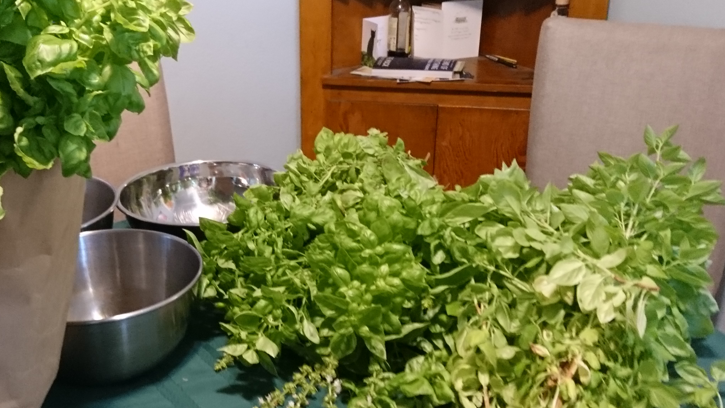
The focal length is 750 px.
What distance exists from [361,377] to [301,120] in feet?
4.40

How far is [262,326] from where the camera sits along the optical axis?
0.76 meters

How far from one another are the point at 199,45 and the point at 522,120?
0.86 meters

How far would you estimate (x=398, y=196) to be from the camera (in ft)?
2.66

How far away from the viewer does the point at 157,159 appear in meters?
1.51

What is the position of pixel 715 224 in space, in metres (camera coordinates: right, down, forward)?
(0.60, 0.04, 1.37)

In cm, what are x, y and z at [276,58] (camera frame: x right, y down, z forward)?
(-24, -40, 209)

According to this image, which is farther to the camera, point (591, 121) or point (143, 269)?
point (591, 121)

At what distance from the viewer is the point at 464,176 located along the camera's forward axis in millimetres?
1902

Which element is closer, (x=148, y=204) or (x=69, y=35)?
(x=69, y=35)

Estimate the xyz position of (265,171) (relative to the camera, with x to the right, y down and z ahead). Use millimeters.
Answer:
(-159, -53, 1208)

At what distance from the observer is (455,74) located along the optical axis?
6.19 feet

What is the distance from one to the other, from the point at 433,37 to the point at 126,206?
1.16 metres

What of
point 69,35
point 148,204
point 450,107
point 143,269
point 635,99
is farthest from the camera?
point 450,107

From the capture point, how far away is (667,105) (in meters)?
1.40

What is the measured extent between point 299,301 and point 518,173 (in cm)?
27

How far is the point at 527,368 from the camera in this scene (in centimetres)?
69

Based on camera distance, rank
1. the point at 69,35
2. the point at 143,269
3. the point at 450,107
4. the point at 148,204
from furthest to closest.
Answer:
the point at 450,107 > the point at 148,204 > the point at 143,269 > the point at 69,35

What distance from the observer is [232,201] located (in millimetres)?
1214

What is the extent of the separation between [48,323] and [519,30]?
1.74 meters

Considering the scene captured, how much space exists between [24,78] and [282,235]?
39cm

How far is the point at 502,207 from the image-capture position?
760mm

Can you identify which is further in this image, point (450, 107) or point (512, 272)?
point (450, 107)
